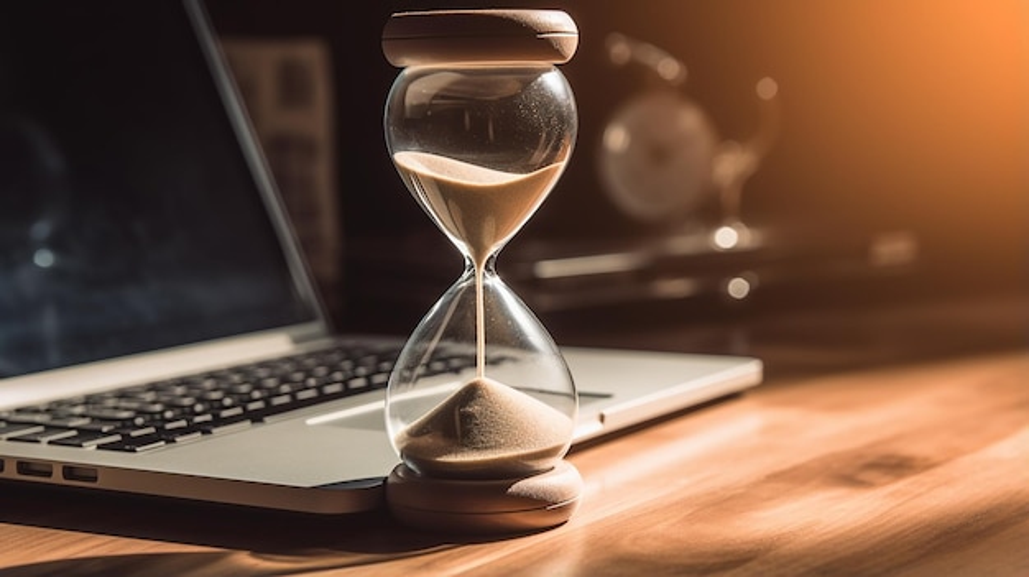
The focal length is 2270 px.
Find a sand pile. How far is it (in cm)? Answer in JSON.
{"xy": [485, 434], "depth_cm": 71.0}
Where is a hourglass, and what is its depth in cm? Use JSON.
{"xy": [477, 326], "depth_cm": 72.7}
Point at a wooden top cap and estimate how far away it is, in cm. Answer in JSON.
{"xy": [479, 36], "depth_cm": 69.1}
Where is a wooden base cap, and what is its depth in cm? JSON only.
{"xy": [485, 502], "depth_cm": 70.6}
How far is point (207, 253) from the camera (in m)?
1.013
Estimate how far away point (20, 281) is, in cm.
92.2
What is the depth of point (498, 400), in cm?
71.8
